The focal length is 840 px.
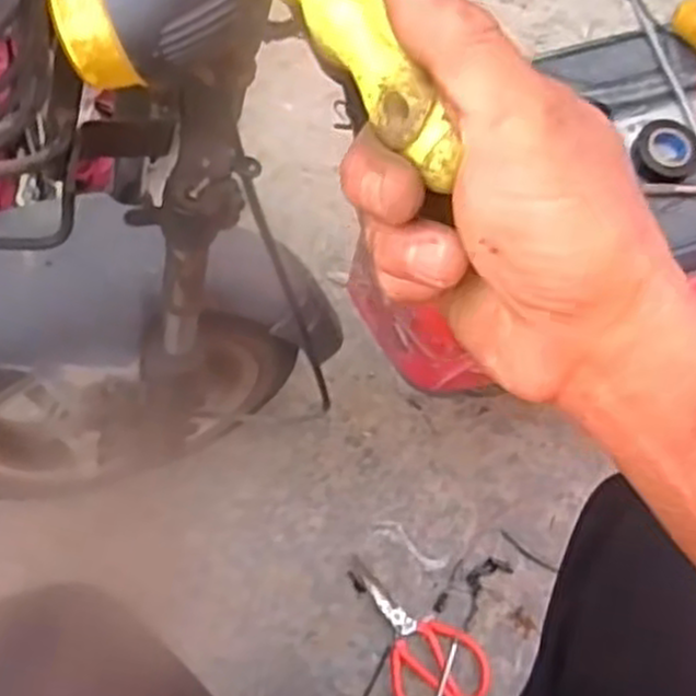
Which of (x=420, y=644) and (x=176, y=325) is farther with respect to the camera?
(x=420, y=644)

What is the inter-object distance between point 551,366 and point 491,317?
2.4 cm

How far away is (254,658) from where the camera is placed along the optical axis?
0.896 meters

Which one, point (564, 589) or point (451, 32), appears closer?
point (451, 32)

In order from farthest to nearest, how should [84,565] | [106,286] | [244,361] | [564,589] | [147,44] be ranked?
[84,565]
[244,361]
[106,286]
[564,589]
[147,44]

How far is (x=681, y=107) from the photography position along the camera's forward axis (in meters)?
0.781

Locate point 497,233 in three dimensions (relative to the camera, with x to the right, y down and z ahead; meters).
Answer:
(0.041, -0.031, 0.227)

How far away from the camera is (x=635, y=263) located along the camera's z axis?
0.727ft

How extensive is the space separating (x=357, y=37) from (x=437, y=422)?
2.623 feet

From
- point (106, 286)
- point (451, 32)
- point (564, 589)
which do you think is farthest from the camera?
point (106, 286)

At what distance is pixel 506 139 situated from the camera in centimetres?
22.0

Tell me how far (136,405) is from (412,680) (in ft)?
1.402

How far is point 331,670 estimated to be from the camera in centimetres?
88.8

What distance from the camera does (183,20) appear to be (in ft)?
0.961

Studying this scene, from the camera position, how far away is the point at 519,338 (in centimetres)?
24.8

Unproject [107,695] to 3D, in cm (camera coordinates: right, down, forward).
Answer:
(-14.5, 21.1, 50.0)

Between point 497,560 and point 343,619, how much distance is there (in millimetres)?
191

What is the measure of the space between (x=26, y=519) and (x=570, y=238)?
890 millimetres

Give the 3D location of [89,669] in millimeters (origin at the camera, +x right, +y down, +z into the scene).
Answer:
(-157, 196, 503)

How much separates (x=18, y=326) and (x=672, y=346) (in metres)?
0.507

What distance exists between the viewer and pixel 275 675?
0.887 m

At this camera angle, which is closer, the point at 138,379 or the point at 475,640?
the point at 138,379

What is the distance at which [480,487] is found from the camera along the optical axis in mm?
994
